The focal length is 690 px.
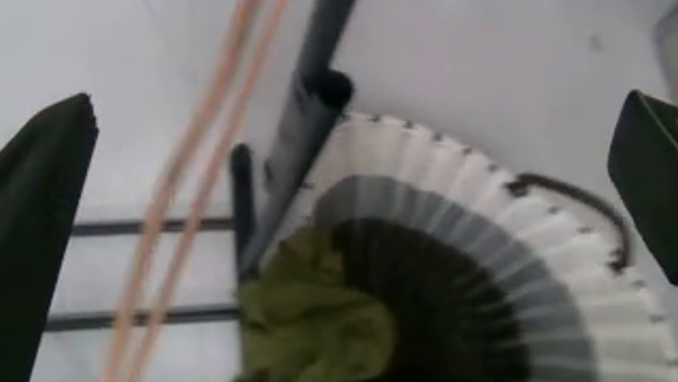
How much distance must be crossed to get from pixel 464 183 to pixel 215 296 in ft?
1.56

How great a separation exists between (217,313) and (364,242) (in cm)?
25.8

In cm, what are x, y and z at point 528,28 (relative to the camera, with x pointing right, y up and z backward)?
(37.0, 32.1, -134.1)

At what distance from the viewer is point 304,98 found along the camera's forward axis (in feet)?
1.38

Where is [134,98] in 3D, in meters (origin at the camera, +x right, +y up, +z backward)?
(-0.350, 0.160, -1.151)

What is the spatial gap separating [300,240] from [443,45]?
729 millimetres

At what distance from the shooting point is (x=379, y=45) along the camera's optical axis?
49.95 inches

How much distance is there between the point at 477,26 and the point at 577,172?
0.33 metres

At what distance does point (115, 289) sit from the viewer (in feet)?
3.52

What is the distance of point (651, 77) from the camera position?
4.501ft

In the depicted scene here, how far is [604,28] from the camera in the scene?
1377 mm

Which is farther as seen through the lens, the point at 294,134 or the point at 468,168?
the point at 468,168

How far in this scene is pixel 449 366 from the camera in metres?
1.10

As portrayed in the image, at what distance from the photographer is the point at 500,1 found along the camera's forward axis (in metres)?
1.34

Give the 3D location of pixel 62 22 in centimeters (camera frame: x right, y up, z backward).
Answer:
(-48.4, 29.7, -115.6)

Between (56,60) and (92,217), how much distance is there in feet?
0.94

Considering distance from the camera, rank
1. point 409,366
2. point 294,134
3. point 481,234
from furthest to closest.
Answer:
point 409,366
point 481,234
point 294,134

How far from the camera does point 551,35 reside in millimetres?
1348

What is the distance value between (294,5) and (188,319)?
59.2 cm

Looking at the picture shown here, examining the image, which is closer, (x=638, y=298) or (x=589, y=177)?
(x=638, y=298)

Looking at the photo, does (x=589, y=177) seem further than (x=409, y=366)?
Yes

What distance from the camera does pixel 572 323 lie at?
2.880ft

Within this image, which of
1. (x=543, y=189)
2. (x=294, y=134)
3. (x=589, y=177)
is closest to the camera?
(x=294, y=134)
